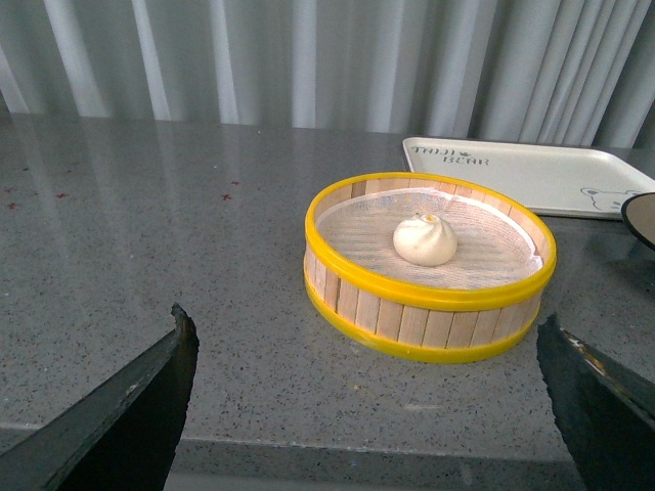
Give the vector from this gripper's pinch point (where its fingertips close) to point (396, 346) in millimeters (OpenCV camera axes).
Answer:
(43, 50, 205)

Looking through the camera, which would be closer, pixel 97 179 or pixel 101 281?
pixel 101 281

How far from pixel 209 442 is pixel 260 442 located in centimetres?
3.1

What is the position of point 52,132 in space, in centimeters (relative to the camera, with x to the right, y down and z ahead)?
(-52.3, -22.7, 77.0)

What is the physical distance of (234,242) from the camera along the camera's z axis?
17.54 inches

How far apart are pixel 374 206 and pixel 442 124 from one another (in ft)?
1.440

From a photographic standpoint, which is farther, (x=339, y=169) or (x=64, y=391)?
(x=339, y=169)

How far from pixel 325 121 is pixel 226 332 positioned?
608mm

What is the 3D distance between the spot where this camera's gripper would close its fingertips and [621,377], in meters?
0.053

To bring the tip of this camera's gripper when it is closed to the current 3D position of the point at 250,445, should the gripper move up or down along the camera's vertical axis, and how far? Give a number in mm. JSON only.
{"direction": "down", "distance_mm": 97}

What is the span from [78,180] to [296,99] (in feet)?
1.377

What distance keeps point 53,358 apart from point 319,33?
652 mm

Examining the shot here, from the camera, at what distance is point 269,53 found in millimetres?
764

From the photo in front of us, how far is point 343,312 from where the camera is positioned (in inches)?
12.71

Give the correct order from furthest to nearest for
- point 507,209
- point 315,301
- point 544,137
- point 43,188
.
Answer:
point 544,137 → point 43,188 → point 507,209 → point 315,301

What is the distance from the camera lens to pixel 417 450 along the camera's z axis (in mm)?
248

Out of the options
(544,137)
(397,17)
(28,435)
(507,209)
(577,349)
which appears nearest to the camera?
(577,349)

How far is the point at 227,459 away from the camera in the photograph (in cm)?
25.3

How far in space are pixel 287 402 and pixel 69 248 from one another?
308 mm

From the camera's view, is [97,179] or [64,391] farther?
[97,179]

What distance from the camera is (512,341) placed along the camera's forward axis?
32.0 centimetres

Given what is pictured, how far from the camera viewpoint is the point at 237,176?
608 millimetres

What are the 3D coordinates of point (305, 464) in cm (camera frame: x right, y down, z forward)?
(-1.4, 13.2, 25.1)

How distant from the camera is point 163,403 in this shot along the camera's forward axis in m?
0.081

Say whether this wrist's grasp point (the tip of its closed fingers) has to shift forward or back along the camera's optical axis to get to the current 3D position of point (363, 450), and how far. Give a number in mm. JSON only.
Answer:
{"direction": "forward", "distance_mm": 145}

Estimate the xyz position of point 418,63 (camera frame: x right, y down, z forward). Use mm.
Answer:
(167, -347, 750)

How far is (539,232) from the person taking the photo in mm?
368
